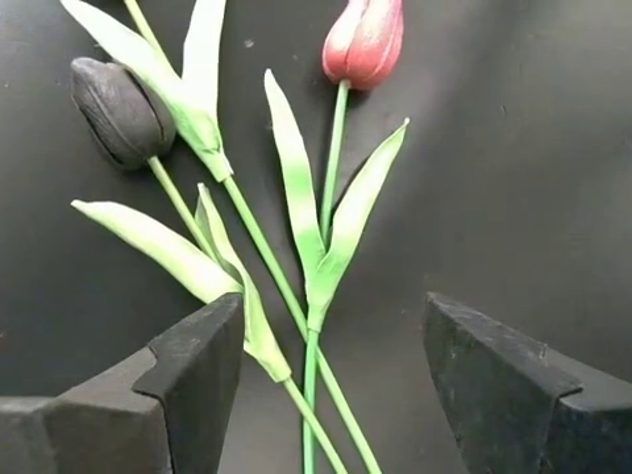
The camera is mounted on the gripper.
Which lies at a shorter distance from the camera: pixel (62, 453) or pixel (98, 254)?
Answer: pixel (62, 453)
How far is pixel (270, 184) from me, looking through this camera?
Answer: 20.9 centimetres
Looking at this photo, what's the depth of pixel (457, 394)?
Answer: 8.8 centimetres
